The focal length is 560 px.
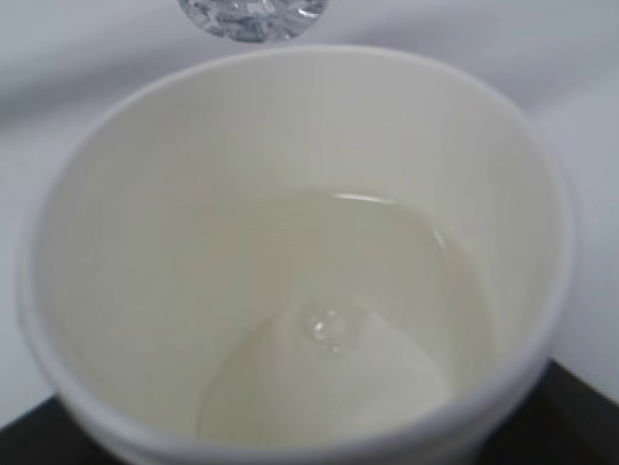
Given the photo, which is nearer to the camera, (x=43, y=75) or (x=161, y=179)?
(x=161, y=179)

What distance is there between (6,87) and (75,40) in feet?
0.23

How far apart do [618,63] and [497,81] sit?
71 millimetres

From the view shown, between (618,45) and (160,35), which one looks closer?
(618,45)

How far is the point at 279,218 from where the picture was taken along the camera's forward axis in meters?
0.14

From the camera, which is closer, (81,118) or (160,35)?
(81,118)

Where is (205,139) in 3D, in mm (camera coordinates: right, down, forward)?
(-21, -19, 115)

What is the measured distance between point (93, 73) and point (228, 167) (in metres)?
0.33

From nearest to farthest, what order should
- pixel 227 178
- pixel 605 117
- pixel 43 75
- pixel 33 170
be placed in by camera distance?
pixel 227 178 < pixel 605 117 < pixel 33 170 < pixel 43 75

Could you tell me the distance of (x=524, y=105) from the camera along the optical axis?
0.31 m

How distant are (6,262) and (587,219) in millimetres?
279

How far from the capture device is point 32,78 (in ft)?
1.36

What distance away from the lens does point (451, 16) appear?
1.283 ft

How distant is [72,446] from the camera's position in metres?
0.07

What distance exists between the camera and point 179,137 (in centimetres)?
11.2

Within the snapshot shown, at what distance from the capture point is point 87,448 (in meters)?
0.07

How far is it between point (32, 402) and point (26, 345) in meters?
0.03

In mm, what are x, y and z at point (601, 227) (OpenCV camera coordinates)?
(130, -2, 247)

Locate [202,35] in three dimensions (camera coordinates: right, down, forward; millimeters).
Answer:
(-81, -148, 424)

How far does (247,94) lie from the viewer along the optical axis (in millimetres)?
113

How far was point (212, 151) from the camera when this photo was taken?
118 mm

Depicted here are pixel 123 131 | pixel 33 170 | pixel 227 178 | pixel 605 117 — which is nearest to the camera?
pixel 123 131

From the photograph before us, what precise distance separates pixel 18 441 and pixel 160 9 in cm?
45.5
